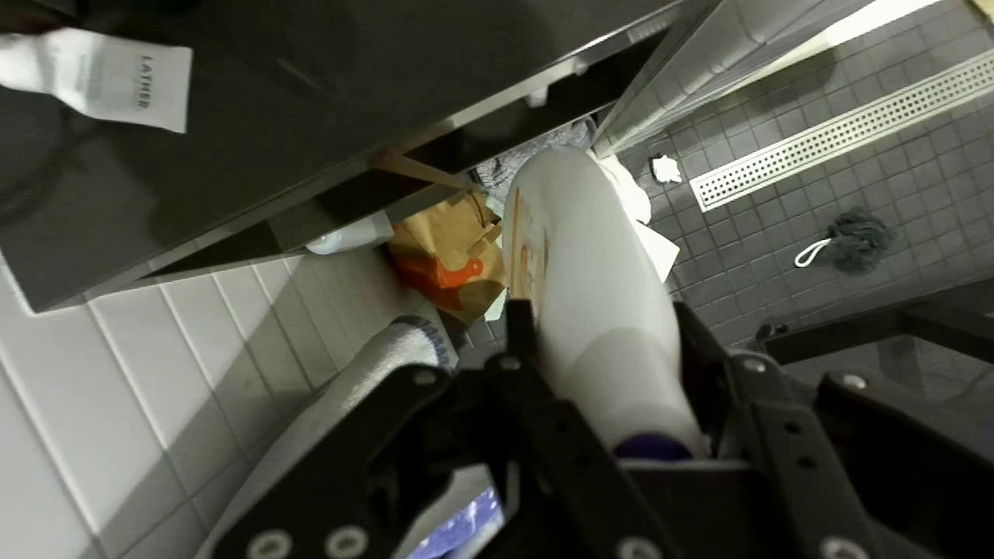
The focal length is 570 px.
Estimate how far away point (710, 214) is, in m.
1.23
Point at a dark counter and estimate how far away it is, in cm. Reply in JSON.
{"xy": [350, 92], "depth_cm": 31.9}
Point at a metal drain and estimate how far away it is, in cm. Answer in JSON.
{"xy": [839, 127], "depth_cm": 118.2}
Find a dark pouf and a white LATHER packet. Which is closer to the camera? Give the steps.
Dark pouf: pixel (858, 241), depth ≈ 119.2 cm
White LATHER packet: pixel (135, 82), depth ≈ 32.2 cm
Compare the depths: 32.2 < 119.2
Closer to the camera: white LATHER packet
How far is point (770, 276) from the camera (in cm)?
123.5
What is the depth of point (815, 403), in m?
0.12
